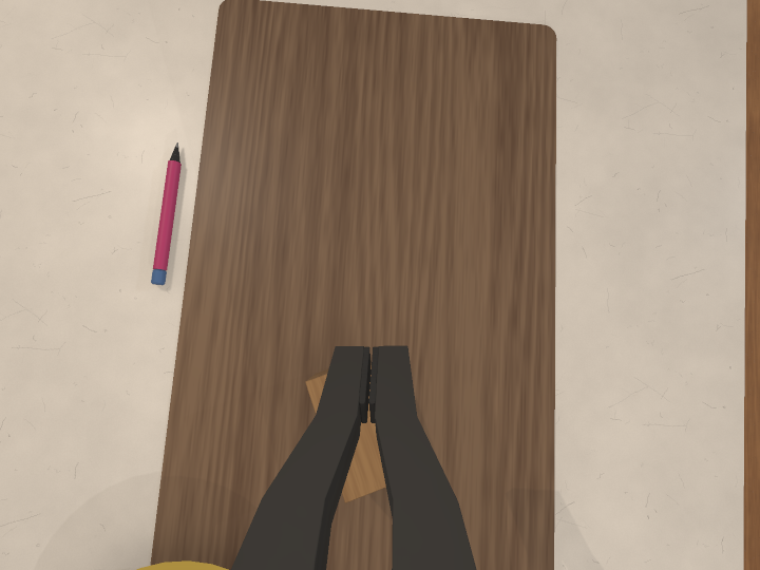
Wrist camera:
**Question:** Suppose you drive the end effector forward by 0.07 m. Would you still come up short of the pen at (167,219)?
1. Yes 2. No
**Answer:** 1. Yes

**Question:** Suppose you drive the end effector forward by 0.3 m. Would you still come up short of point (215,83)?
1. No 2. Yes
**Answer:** 1. No

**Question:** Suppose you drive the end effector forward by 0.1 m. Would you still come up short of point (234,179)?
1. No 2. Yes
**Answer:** 2. Yes

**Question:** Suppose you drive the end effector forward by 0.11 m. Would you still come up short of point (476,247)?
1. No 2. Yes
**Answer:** 2. Yes

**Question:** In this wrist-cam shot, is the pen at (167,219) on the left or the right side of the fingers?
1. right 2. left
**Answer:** 2. left

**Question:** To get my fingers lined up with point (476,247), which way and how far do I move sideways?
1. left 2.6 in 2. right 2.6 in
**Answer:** 2. right 2.6 in

